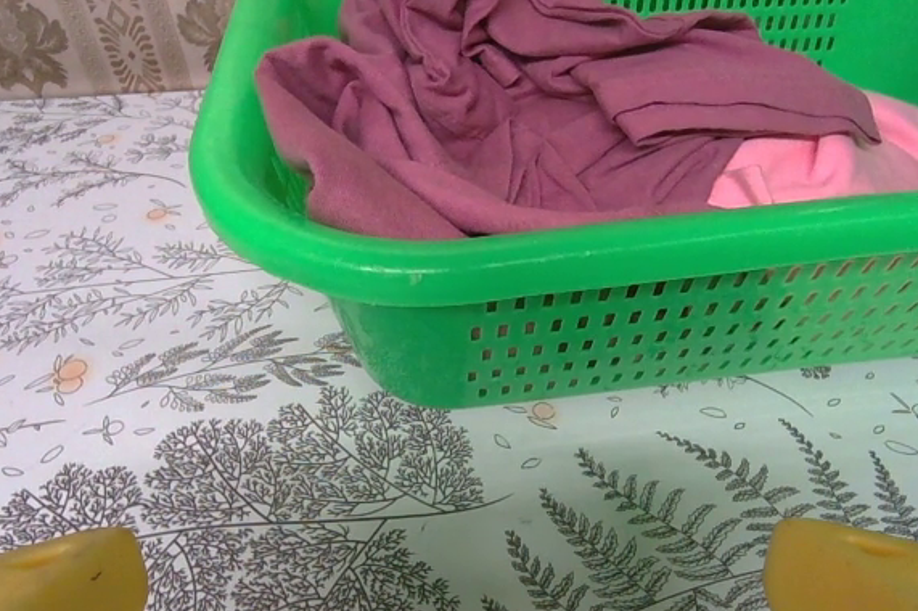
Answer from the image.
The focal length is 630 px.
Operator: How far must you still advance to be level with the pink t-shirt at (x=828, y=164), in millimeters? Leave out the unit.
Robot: 166
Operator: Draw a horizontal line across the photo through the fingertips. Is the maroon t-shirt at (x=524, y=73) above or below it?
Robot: above
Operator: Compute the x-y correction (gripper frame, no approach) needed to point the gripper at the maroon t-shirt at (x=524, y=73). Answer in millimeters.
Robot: 36 to the right / 50 up
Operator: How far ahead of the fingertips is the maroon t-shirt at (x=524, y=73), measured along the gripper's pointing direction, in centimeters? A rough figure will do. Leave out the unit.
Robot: 24
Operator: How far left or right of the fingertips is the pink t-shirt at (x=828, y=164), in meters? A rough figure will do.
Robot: 0.14 to the right
